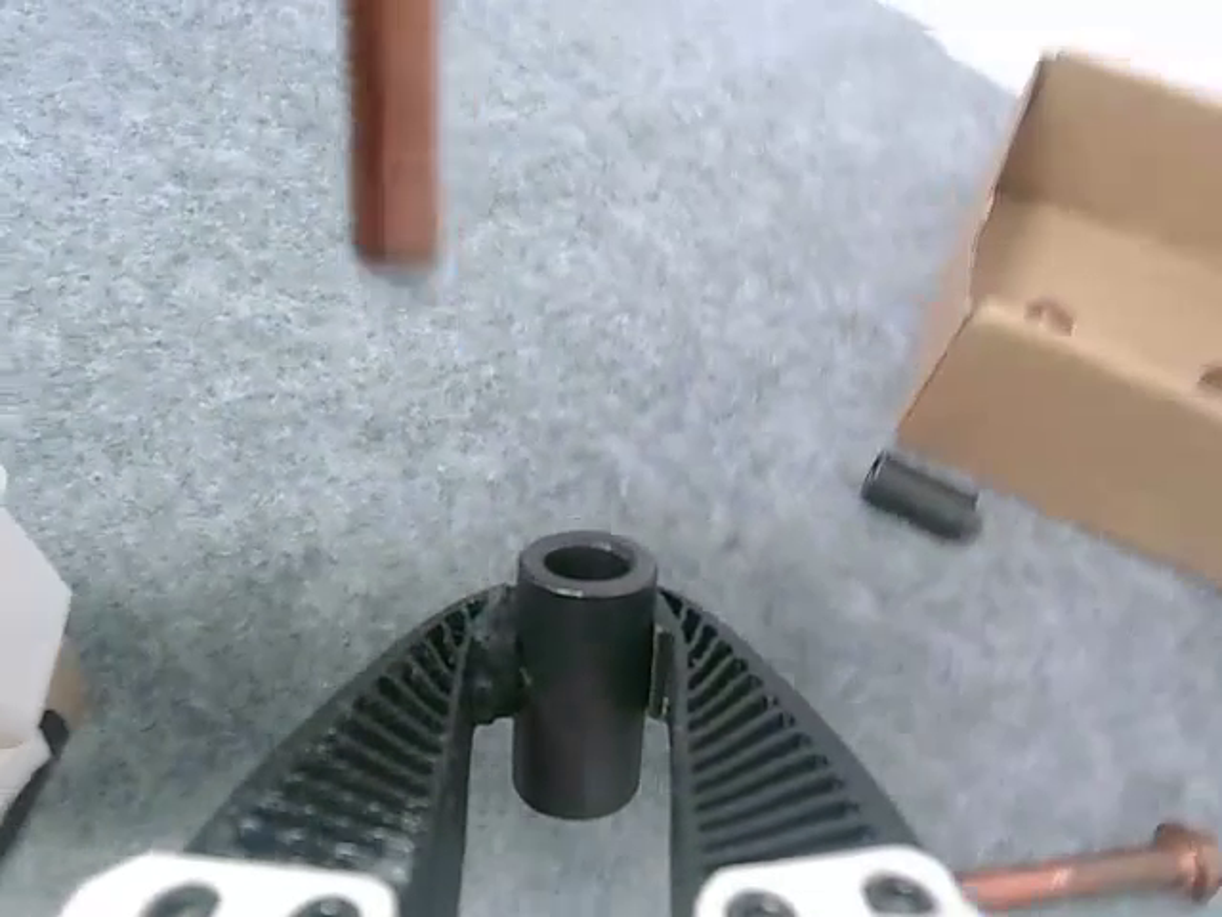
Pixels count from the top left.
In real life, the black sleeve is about 4 cm long.
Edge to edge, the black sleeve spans 2 cm.
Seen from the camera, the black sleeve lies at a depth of 12 cm.
